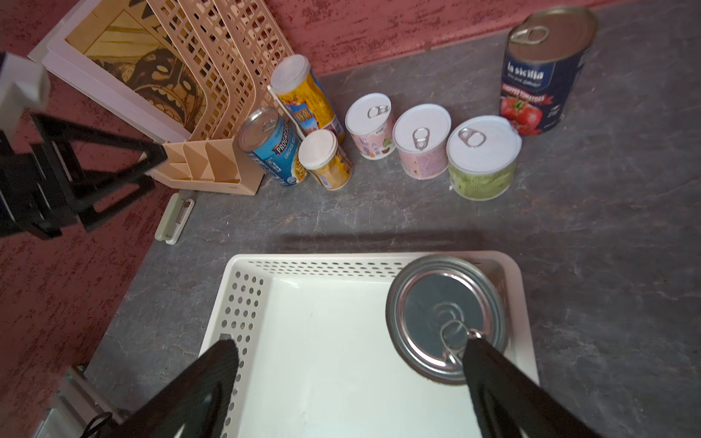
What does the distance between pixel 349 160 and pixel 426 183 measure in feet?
0.447

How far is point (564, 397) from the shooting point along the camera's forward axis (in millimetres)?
219

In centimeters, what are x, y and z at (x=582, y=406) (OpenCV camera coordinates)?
(20.5, 15.5, 21.2)

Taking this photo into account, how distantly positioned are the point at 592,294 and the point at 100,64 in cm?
77.9

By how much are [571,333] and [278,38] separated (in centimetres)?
64.8

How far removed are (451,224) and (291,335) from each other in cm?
26.3

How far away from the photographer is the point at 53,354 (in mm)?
510

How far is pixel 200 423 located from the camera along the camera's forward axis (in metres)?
0.080

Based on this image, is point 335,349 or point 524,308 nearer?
point 524,308

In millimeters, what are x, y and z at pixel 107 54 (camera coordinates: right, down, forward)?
(-434, -271, 445)

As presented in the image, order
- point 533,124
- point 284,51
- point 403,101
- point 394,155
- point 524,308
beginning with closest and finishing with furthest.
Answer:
point 524,308 < point 533,124 < point 394,155 < point 403,101 < point 284,51

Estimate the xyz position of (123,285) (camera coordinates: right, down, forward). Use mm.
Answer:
(-550, 165, 607)

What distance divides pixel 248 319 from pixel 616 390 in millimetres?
399

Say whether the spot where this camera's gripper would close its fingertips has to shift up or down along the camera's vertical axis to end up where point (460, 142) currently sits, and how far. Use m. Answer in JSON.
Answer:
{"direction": "up", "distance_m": 0.131}

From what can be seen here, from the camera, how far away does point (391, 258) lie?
0.835 ft

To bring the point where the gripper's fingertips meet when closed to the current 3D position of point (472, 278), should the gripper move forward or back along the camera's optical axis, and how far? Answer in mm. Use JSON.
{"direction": "forward", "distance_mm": 91}

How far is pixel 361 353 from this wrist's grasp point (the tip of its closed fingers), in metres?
0.233

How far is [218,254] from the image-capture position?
18.94 inches

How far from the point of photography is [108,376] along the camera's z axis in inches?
18.46

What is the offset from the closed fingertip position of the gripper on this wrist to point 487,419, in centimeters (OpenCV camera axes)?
(4.6, 1.2, -1.5)

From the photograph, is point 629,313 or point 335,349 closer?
point 629,313

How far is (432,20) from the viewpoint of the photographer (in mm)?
462

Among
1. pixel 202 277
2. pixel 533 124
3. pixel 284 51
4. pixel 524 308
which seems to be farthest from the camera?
pixel 284 51

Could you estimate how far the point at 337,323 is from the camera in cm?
32.7

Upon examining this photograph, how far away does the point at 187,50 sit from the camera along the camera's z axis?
1.701ft

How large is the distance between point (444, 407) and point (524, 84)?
332mm

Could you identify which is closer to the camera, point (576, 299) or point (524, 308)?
point (524, 308)
